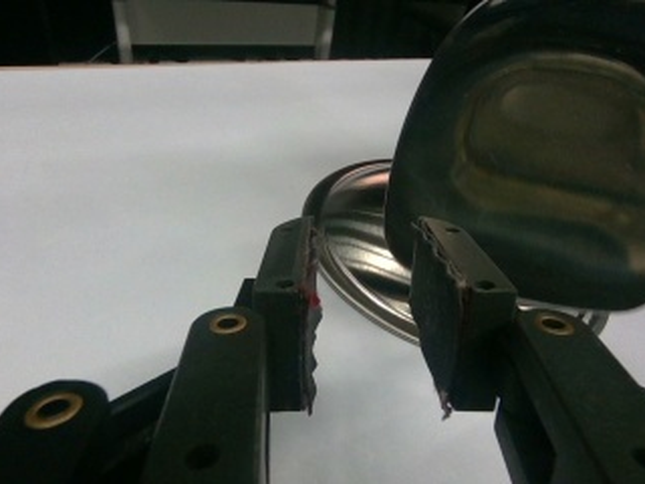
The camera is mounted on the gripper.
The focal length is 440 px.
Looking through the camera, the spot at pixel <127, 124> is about 0.26 metres away.
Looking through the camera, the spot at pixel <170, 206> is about 0.21 metres away.
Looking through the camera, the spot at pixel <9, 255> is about 0.17 metres away.
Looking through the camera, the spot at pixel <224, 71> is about 0.35 metres away.
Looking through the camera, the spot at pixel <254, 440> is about 0.05 metres away.
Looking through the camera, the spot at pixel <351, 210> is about 0.22 metres away.
